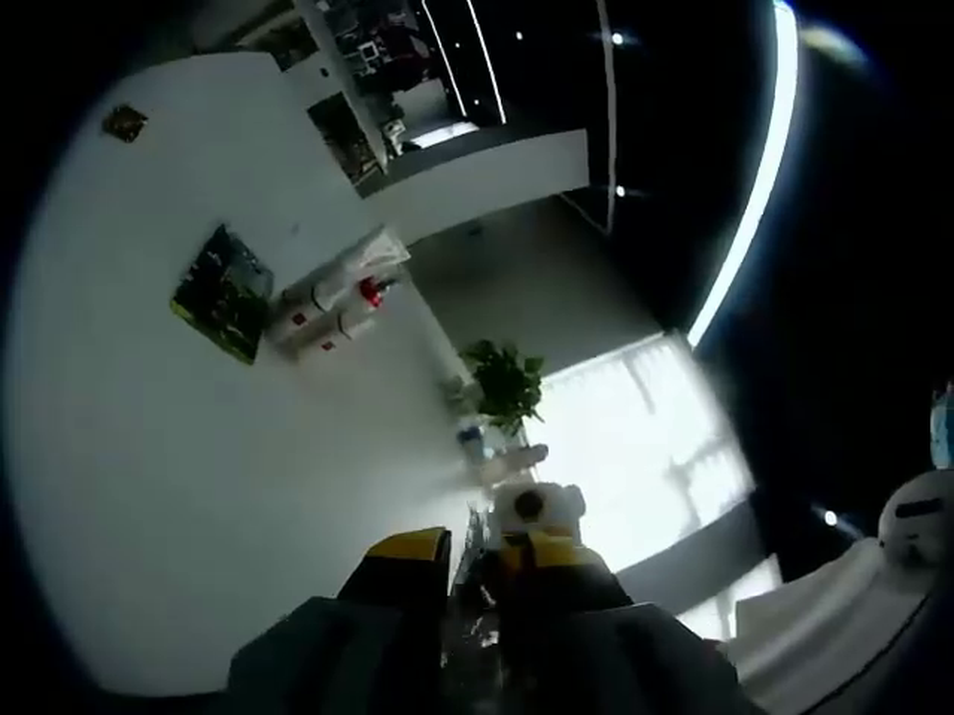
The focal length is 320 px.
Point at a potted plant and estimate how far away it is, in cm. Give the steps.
Position in the image: (509, 379)
Opposite edges: (497, 427), (504, 344)
Size in the image = sqrt((504 - 497)**2 + (427 - 344)**2) = 83 px
Actual size ~ 32.1 cm
Depth = focal length * actual size / size in the image = 320 * 32.1 / 83 = 123.8 cm
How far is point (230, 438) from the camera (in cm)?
20.6
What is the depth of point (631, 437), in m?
2.341
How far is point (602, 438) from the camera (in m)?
2.381
